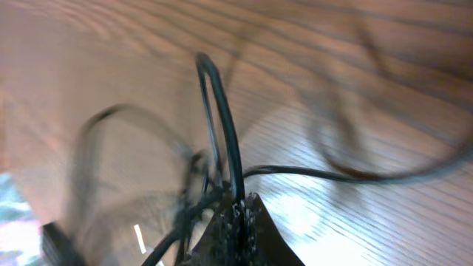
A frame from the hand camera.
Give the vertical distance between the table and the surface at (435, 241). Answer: Its height is 0.000 m.
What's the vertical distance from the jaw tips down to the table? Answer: I'd estimate 0.087 m.
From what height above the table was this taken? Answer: It's 0.160 m up.
